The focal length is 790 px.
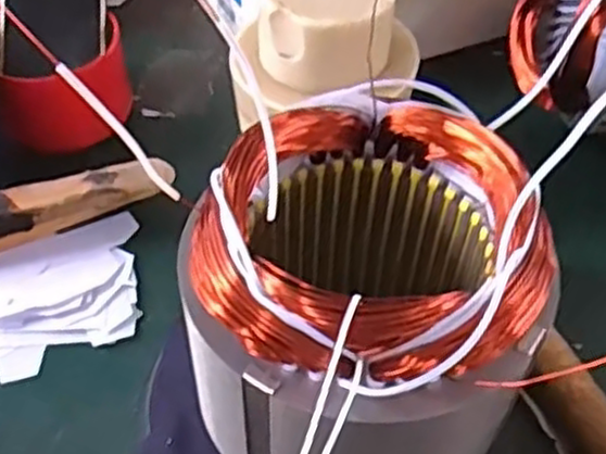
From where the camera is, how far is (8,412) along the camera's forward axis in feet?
1.472

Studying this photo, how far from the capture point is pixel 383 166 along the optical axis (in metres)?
0.379

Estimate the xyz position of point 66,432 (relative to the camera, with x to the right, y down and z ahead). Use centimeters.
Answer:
(-13.5, 11.8, 43.9)

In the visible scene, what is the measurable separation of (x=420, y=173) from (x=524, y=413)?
0.158m

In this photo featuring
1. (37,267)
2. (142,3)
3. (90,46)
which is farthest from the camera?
(142,3)

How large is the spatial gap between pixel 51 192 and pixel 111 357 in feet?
0.400

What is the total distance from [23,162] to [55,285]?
0.113m

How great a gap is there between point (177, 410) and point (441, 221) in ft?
0.585

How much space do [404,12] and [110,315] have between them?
33.1 centimetres

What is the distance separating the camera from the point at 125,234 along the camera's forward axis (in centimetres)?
53.6

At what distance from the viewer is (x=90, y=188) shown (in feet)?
1.703

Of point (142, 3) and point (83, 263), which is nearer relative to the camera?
point (83, 263)

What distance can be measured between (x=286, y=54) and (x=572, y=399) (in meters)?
0.249

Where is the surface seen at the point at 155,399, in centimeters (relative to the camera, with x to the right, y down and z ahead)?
(-8.4, 9.8, 44.3)

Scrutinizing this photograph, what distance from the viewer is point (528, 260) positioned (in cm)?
30.6

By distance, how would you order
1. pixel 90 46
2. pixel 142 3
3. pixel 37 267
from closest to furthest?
1. pixel 37 267
2. pixel 90 46
3. pixel 142 3

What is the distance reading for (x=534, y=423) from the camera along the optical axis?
0.440 metres

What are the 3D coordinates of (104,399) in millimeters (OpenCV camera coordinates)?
(-116, 101, 452)

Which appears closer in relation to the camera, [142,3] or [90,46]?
[90,46]

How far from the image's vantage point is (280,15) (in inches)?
18.06

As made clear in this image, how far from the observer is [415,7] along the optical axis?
640mm

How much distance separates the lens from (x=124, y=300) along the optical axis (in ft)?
1.627
